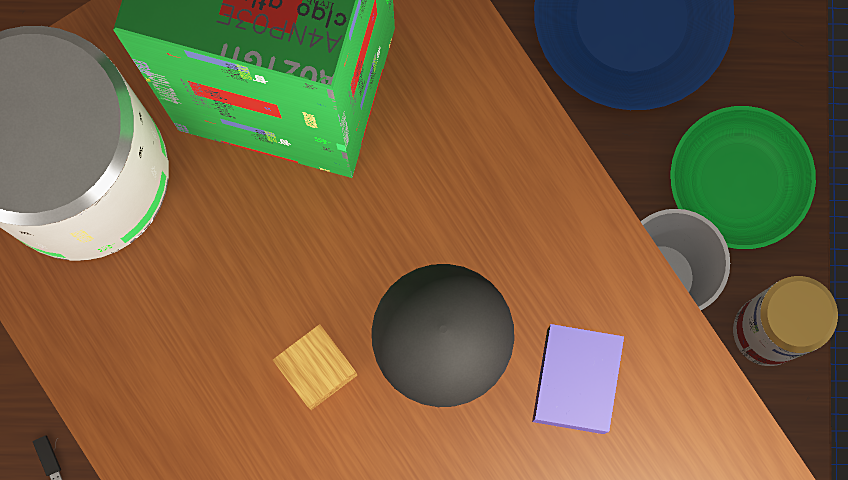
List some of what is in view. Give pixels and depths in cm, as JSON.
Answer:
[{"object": "can", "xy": [785, 321], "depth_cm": 138.6}, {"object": "block", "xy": [315, 367], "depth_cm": 80.8}]

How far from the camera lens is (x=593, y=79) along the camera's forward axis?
1.532 metres

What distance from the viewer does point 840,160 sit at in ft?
7.949

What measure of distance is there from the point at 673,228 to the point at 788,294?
11.8 centimetres

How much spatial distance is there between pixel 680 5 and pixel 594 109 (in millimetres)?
104

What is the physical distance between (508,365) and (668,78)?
73.8 centimetres

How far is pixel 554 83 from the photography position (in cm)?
154.5

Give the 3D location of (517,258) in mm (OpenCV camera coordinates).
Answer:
(39, 8, 838)

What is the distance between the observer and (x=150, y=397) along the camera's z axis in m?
0.830

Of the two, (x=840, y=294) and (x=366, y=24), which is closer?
(x=366, y=24)

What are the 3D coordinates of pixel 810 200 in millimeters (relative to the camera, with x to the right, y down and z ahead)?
(288, -29, 1511)

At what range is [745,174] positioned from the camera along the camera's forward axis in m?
1.531

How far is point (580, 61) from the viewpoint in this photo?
5.041 ft

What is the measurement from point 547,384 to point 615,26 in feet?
2.554

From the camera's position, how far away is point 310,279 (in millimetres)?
837

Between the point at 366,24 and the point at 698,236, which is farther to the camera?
the point at 698,236

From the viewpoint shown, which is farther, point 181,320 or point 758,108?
point 758,108

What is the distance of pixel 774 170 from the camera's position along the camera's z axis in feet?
5.025
